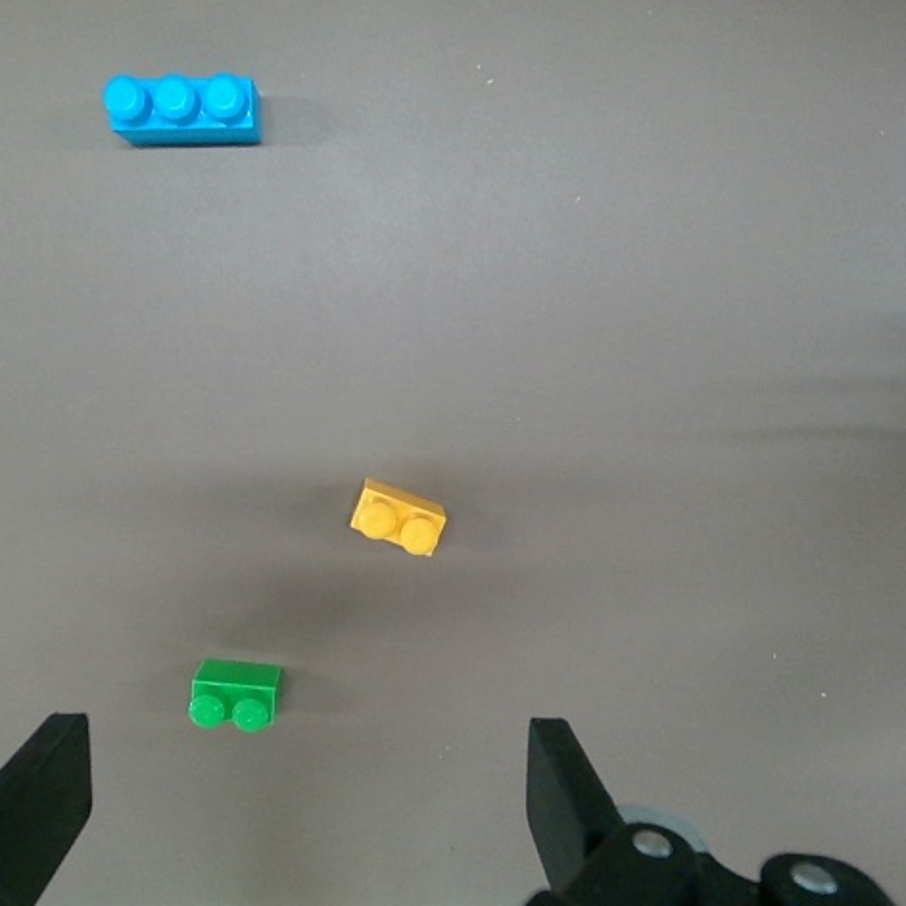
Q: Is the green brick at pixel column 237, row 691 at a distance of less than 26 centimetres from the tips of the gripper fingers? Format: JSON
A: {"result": false}
